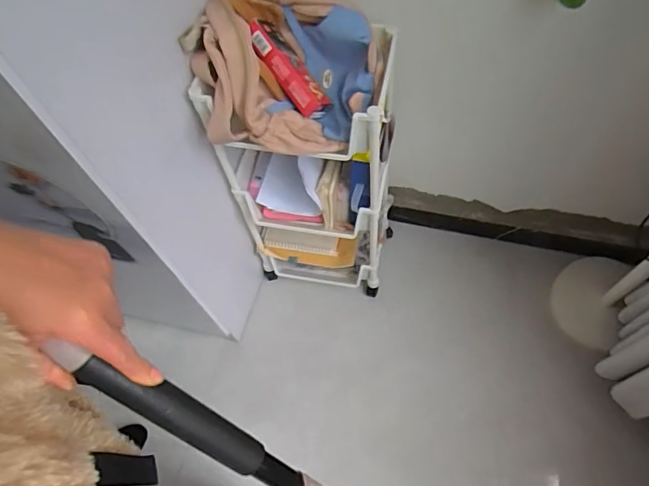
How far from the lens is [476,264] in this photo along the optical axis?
4.731 ft

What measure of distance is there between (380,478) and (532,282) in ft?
2.334

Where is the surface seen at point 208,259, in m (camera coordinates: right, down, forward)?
(-0.258, 0.038, 1.078)

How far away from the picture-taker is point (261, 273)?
4.567ft

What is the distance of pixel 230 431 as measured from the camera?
413 millimetres

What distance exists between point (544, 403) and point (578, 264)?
0.409 metres

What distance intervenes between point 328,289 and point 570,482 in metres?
0.851

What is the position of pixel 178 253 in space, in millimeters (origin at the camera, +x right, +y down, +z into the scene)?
(-302, 22, 1011)

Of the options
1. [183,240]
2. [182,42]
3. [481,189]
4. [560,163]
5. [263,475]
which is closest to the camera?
[263,475]

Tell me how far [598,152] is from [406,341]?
703 millimetres

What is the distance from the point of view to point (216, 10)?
2.656 feet

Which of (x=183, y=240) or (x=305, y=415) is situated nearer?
(x=183, y=240)

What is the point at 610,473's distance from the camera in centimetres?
118.4

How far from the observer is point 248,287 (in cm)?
130.5

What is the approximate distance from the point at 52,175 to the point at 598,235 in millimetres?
1279

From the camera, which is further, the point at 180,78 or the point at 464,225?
the point at 464,225

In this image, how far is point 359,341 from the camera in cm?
133.6

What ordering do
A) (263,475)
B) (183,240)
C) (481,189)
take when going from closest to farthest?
(263,475) < (183,240) < (481,189)

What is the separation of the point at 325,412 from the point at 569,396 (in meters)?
0.701

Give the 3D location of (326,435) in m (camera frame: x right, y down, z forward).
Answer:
(0.007, 0.491, 1.197)

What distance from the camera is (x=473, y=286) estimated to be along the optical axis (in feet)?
4.695

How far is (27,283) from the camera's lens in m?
0.294
